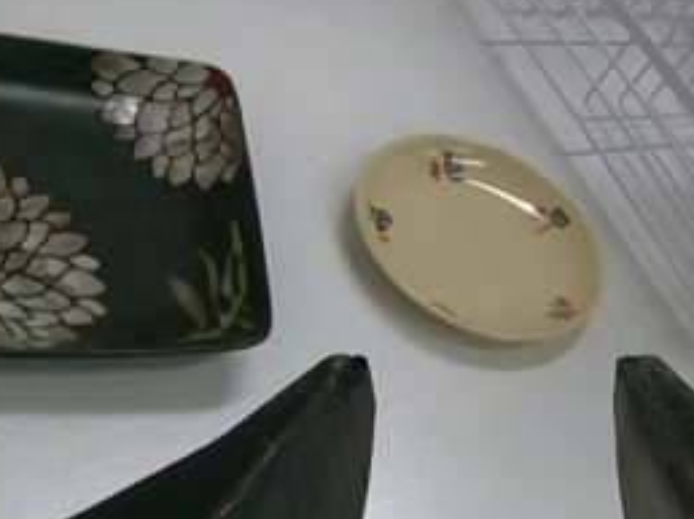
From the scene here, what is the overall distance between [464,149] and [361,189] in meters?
0.09

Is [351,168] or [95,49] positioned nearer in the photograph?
[95,49]

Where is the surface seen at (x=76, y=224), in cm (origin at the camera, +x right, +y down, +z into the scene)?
(-12.2, -1.6, 51.0)

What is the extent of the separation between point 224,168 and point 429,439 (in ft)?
0.56

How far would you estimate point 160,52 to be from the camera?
618mm

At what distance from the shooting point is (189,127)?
561 millimetres

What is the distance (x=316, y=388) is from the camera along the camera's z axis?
0.13 m

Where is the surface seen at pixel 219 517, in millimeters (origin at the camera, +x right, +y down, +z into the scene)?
(-10, 21, 90)

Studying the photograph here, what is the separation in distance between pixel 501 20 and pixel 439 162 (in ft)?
0.64

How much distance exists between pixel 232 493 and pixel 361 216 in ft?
1.53

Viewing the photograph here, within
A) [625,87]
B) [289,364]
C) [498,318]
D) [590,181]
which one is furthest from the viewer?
[625,87]

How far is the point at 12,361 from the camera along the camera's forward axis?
1.517 ft

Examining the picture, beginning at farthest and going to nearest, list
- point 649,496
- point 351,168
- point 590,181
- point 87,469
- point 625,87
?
point 625,87 > point 590,181 > point 351,168 > point 87,469 > point 649,496

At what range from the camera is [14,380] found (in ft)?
1.50

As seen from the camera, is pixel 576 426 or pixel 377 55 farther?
pixel 377 55

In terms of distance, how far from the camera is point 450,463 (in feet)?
1.63

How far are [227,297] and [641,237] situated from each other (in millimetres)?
290

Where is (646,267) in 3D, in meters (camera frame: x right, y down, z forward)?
(0.187, 0.005, 0.638)

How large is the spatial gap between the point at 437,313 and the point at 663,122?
31.2 centimetres

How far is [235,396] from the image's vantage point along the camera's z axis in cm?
48.5

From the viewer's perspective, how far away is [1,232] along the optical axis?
19.41 inches

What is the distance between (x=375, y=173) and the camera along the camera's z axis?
0.60 metres

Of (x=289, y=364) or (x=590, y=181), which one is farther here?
(x=590, y=181)
